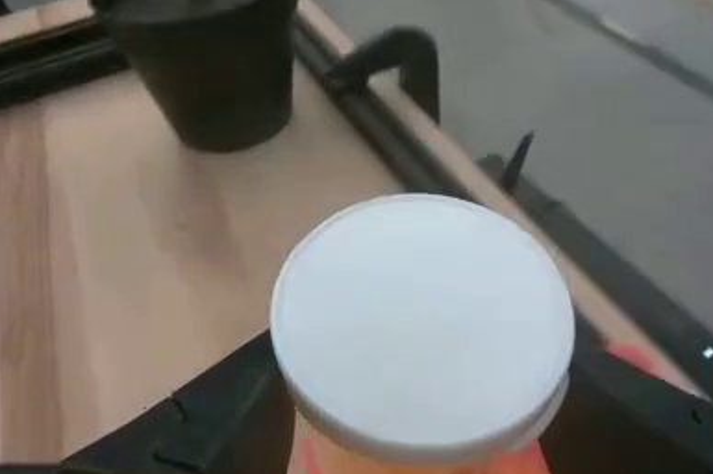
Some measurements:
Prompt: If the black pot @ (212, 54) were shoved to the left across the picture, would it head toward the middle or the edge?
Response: the edge

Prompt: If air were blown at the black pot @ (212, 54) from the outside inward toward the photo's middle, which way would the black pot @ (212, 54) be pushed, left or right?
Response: right

